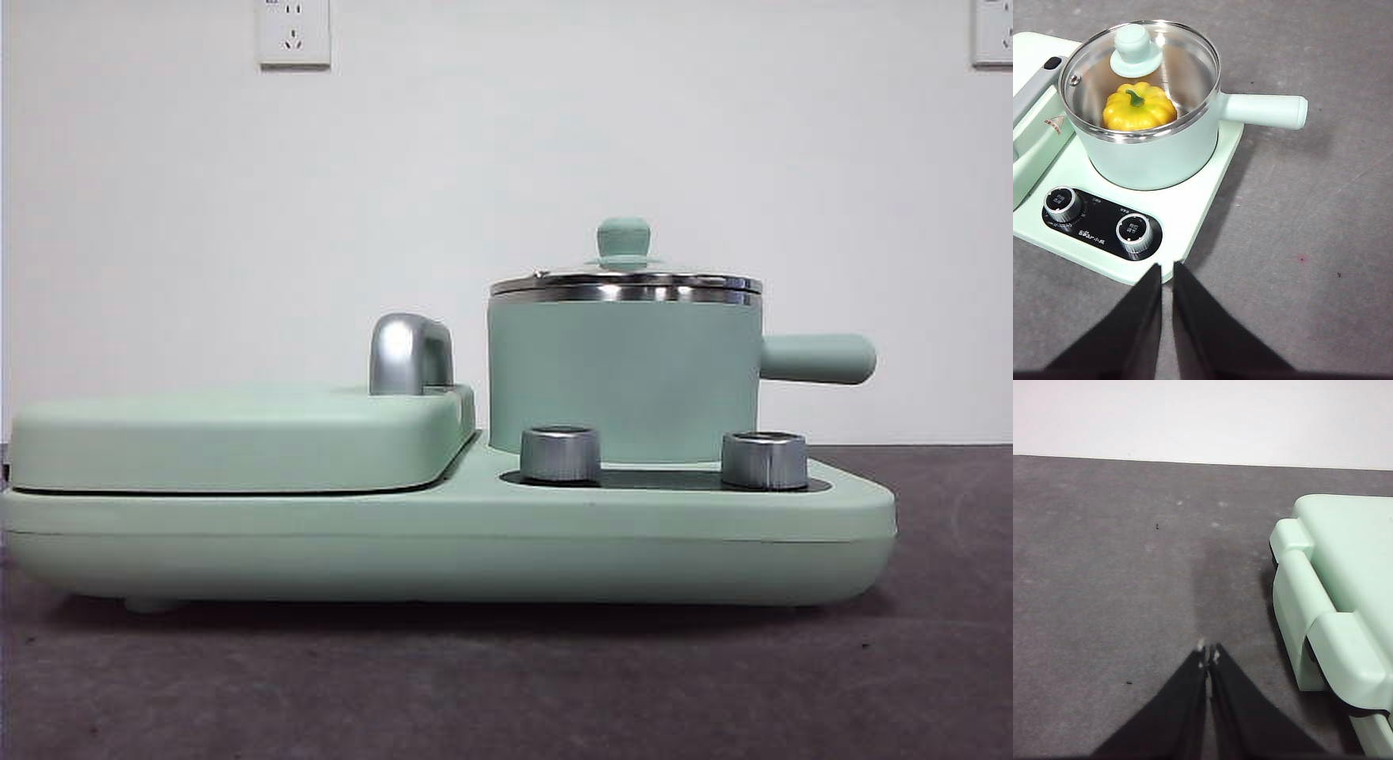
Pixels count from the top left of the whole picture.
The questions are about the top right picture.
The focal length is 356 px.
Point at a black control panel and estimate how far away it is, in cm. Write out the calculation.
Pixel: (1101, 226)
Endpoints: (1044, 202), (1159, 245)
Size in the image = sqrt((1159 - 1044)**2 + (245 - 202)**2) = 123 px
Actual size ~ 12.4 cm
Distance from the camera = focal length * actual size / size in the image = 356 * 12.4 / 123 = 35.9 cm
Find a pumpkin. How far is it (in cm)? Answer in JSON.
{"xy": [1139, 108], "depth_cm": 37.5}
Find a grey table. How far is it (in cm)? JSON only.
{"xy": [1318, 238], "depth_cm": 38.7}
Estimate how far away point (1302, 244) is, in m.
0.386
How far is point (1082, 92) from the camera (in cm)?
36.5
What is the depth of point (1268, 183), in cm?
43.1
